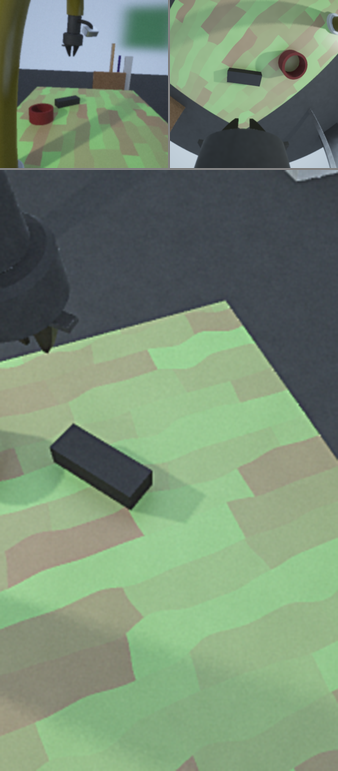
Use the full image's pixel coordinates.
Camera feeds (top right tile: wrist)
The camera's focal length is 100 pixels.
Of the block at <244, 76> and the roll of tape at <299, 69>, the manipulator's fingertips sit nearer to the block.
